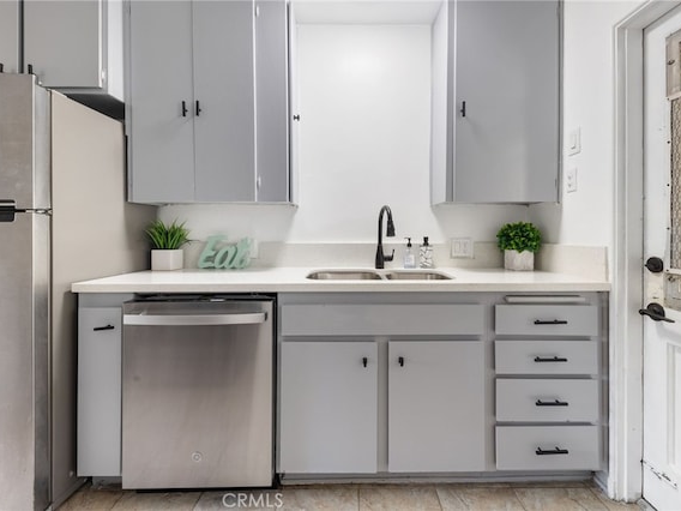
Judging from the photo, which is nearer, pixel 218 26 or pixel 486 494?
pixel 486 494

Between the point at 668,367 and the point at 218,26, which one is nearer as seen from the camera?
the point at 668,367

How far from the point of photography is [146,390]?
1579 millimetres

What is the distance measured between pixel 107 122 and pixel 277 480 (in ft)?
5.75

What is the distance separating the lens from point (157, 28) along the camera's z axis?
196cm

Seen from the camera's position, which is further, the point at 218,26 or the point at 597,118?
the point at 218,26

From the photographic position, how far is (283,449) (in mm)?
1608

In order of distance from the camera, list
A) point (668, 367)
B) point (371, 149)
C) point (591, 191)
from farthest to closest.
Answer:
1. point (371, 149)
2. point (591, 191)
3. point (668, 367)

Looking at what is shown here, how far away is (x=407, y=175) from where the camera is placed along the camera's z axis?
7.67 feet

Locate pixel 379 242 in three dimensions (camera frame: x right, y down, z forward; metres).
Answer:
(0.22, -0.07, 2.20)

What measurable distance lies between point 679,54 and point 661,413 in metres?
1.29

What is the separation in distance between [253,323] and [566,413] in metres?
1.30

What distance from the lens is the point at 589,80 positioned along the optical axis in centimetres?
170

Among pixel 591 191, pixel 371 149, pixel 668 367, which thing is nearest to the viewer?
pixel 668 367

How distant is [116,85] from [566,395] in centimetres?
243

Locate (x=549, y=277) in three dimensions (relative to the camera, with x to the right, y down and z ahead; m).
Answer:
(0.93, 0.10, 1.74)

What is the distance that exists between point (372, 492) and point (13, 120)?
6.32 feet

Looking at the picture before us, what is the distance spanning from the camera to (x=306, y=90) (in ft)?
7.61

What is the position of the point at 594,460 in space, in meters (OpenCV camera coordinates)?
(1.02, 0.82, 1.58)

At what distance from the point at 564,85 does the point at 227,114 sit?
5.41 feet

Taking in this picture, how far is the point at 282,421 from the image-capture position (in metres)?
1.61

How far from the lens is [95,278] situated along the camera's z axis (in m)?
1.76

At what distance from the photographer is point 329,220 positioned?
2.35 metres
